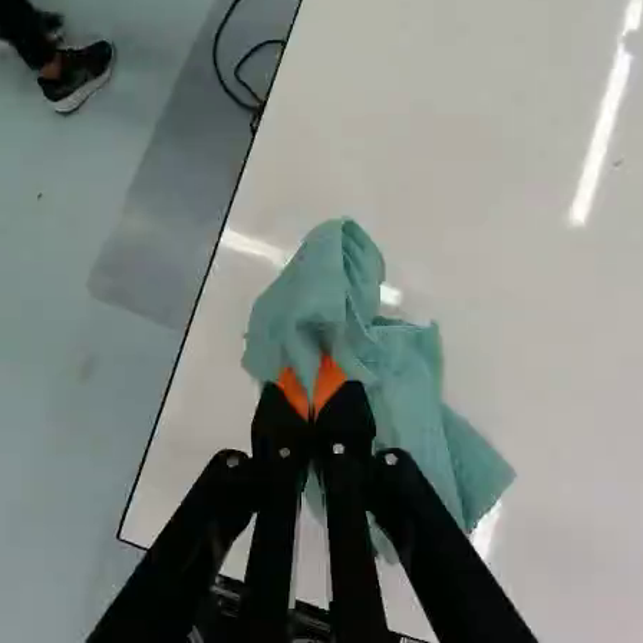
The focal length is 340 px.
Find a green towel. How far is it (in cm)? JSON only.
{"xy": [319, 306], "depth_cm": 18.8}
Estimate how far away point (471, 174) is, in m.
0.276
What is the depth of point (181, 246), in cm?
107.8
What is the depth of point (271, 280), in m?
0.266
